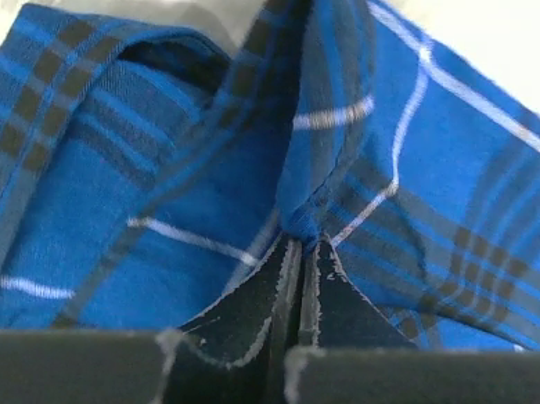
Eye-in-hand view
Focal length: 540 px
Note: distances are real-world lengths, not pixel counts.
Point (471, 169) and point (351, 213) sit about 47 millimetres from each other.
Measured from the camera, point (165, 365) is 38 millimetres away.
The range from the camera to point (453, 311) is 189 millimetres.
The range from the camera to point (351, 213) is 169 millimetres.
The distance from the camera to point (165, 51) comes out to 149 millimetres.
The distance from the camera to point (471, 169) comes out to 179 millimetres.
